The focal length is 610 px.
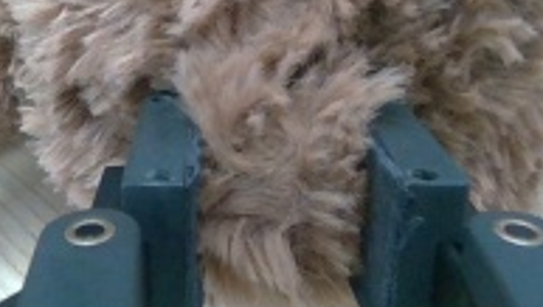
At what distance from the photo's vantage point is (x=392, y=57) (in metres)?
0.093

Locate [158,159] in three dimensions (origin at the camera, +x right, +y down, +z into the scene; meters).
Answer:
(-0.015, 0.001, 0.078)

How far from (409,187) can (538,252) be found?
0.015 m

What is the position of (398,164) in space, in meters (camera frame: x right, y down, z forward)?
(0.016, 0.001, 0.079)

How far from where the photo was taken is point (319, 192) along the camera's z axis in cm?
8.6

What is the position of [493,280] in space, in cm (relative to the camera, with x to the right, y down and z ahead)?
(2.3, 1.3, 6.7)

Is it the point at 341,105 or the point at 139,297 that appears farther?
the point at 341,105

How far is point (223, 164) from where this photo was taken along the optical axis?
86 mm

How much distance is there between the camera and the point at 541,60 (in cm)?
9.6

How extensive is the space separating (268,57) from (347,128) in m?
0.015

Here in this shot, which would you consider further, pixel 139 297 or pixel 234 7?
pixel 234 7

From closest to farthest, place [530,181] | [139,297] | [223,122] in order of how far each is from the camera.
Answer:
[139,297]
[223,122]
[530,181]

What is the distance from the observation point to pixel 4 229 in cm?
20.0

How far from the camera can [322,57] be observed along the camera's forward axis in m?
0.089

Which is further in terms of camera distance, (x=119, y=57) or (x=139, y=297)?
(x=119, y=57)

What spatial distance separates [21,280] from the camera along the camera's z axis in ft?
0.604

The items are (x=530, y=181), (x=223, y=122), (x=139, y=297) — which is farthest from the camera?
(x=530, y=181)

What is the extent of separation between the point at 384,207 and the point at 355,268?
0.013 meters

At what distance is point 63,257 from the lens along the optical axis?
2.53 inches

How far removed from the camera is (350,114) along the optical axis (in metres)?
0.087

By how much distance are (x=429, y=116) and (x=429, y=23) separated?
15mm
